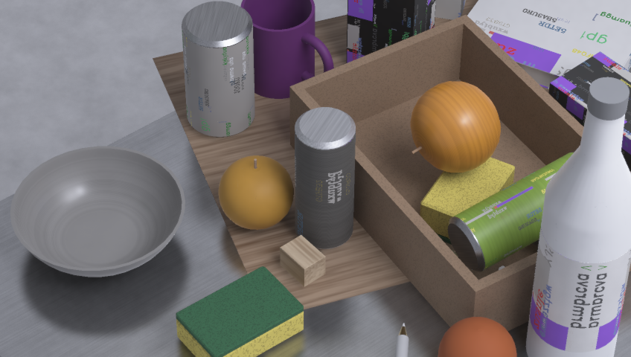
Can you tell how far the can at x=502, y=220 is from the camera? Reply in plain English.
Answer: The can at x=502, y=220 sits 1.61 m from the camera.
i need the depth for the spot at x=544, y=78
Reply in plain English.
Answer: Along the camera's viewing axis, the spot at x=544, y=78 is 1.87 m out.
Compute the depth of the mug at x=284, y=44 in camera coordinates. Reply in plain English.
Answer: In camera coordinates, the mug at x=284, y=44 has a depth of 1.81 m.
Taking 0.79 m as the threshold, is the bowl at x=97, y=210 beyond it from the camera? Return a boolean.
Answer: True
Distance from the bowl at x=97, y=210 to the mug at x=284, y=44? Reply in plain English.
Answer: Measured in 3D, the distance from the mug at x=284, y=44 to the bowl at x=97, y=210 is 0.24 m.
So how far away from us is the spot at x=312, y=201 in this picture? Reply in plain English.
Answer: The estimated depth of the spot at x=312, y=201 from the camera is 1.67 m.
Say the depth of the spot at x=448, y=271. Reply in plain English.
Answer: Looking through the camera, the spot at x=448, y=271 is about 1.61 m away.
